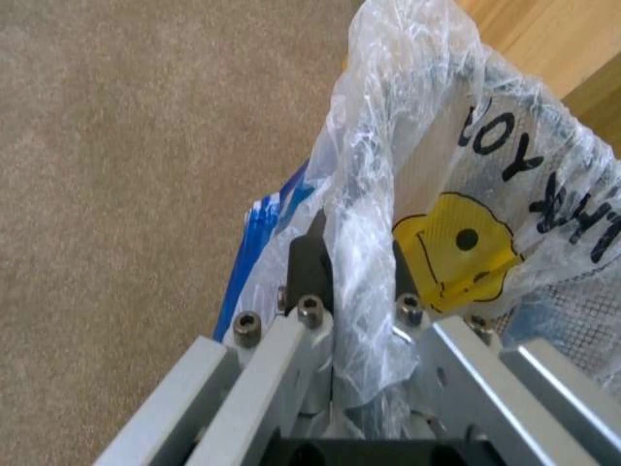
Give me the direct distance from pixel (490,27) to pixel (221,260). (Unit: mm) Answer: 391 mm.
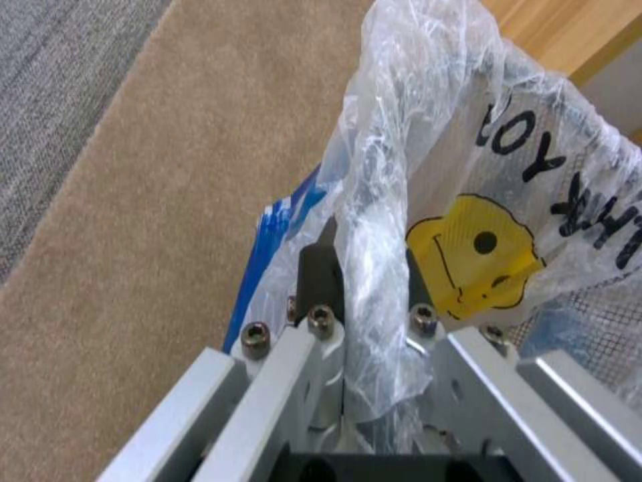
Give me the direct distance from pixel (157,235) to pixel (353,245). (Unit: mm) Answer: 409 mm.
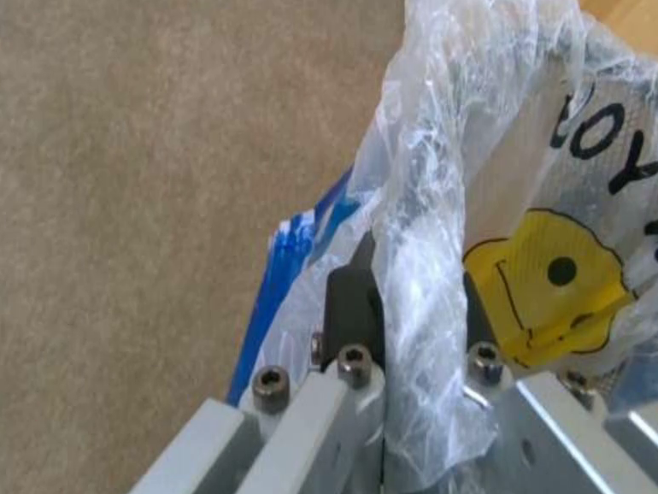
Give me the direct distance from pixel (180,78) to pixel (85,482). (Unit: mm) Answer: 389 mm.
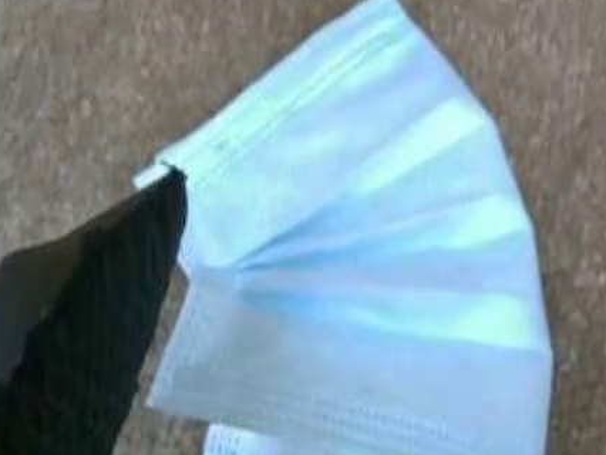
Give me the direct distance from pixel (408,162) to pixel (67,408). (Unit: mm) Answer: 119 mm.
